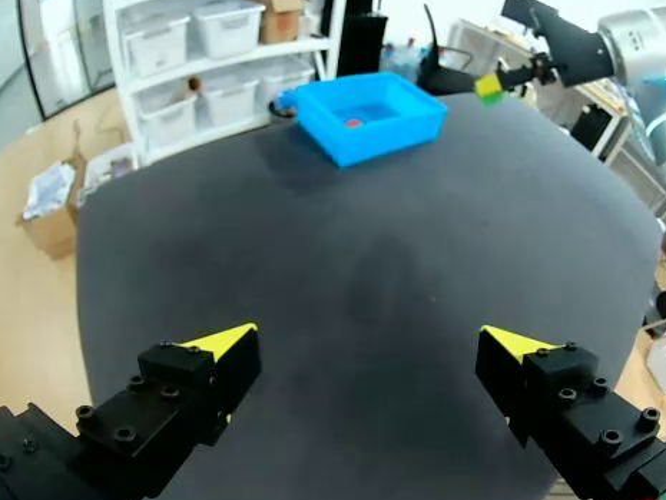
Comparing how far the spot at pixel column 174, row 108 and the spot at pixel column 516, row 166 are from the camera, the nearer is the spot at pixel column 516, row 166.
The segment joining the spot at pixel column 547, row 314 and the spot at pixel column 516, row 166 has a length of 332 millimetres.
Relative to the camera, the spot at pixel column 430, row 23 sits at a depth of 1261 millimetres.
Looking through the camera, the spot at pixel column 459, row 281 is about 347 millimetres away.
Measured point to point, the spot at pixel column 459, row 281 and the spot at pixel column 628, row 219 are 555 millimetres apart.
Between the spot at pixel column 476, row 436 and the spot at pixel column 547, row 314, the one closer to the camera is the spot at pixel column 476, row 436.
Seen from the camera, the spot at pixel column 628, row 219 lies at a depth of 455 millimetres.
